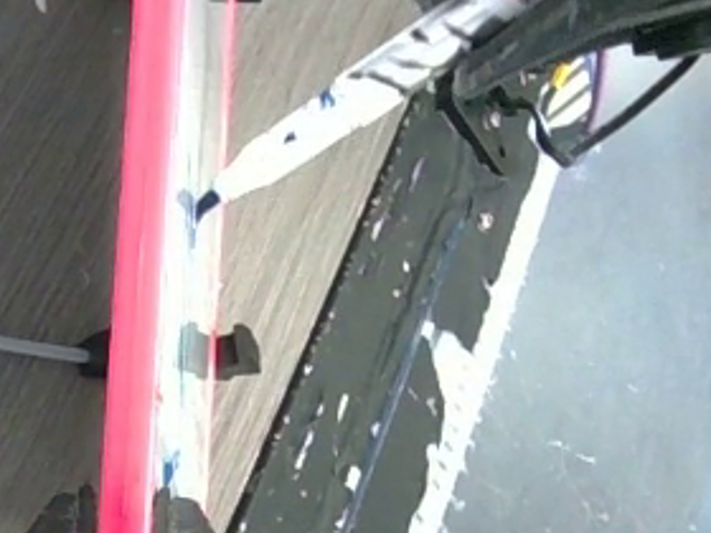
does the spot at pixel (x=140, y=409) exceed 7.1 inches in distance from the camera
No
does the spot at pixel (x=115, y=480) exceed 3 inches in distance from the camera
Yes
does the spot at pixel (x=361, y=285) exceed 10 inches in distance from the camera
Yes
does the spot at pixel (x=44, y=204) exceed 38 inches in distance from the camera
No
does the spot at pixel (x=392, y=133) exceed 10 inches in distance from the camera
Yes
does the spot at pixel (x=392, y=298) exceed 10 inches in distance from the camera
Yes
